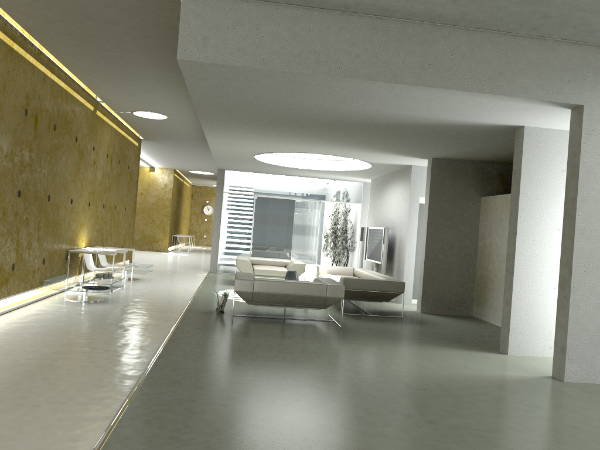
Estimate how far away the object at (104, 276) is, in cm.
794.6
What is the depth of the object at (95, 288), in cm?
758.9
